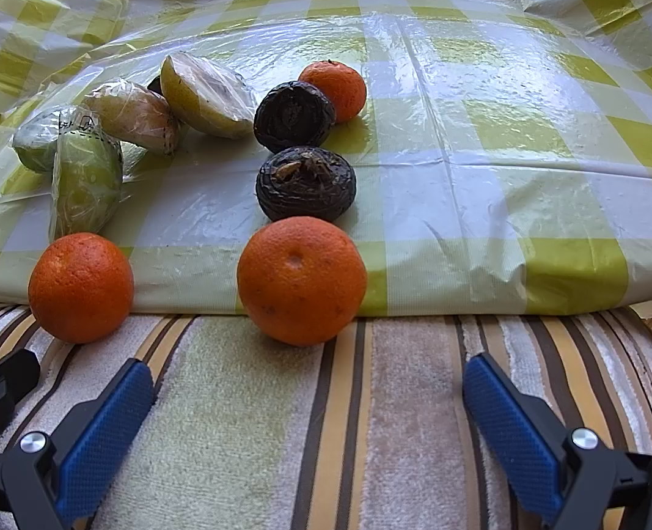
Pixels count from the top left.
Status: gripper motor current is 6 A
Find the difference in distance from the camera, point (38, 19) versus point (242, 528).
Answer:
24.8cm
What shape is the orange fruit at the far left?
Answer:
Round
Q: distance between the spot at (205, 104) and the striped towel at (371, 464)?
Answer:
16.7cm
The spot at (205, 104) further away than the striped towel at (371, 464)?
Answer:
yes
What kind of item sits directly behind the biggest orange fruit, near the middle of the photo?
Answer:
A dark, wrinkled round fruit
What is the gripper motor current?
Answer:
The gripper motor current is 6 A.
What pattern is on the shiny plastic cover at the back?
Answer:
Green and white checks
